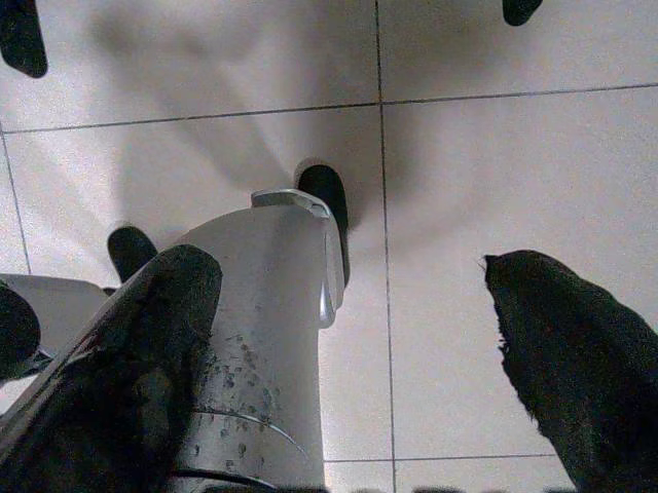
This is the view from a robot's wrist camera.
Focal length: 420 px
Measured from the camera, pixel 283,179 is 0.57 m away.
A string stretched from pixel 366,159 to pixel 138,445 would measure 0.51 m.
Measured from the camera, pixel 138,445 is 0.06 m away.
Between pixel 53,79 and pixel 122,353, the lens is nearest to pixel 122,353.
The photo places pixel 75,202 at a depth of 0.60 m.
Relative to the camera, pixel 569,379 sits at a depth of 0.07 m.
The camera's distance to pixel 366,159 comes out to 0.55 m.
